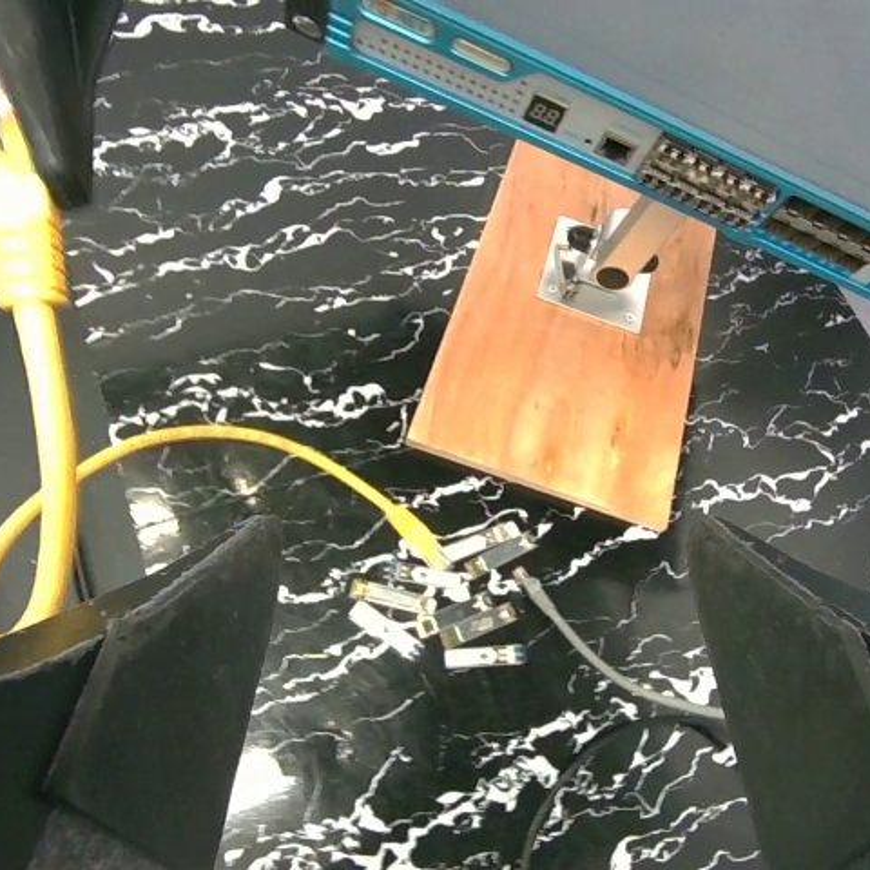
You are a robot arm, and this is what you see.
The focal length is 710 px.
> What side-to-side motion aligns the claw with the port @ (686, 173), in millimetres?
Right 88 millimetres
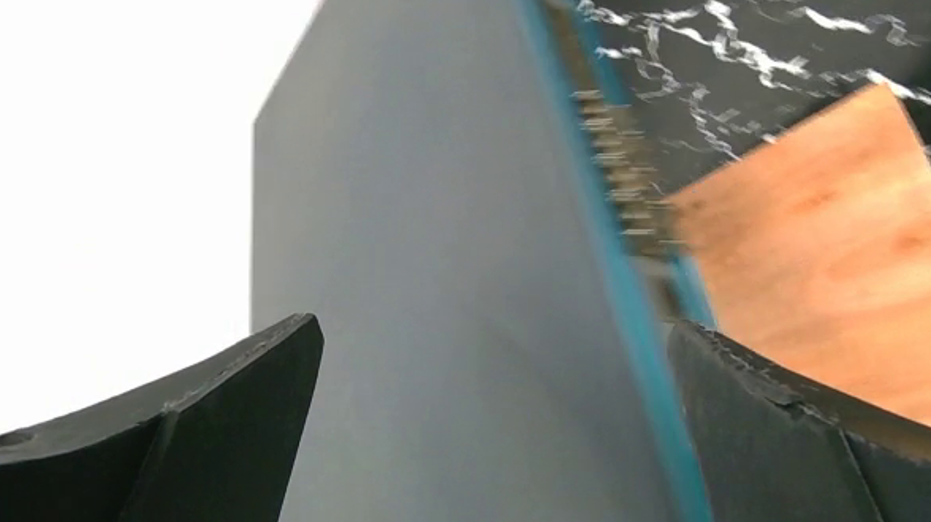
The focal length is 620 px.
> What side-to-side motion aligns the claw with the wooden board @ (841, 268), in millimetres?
Right 232 millimetres
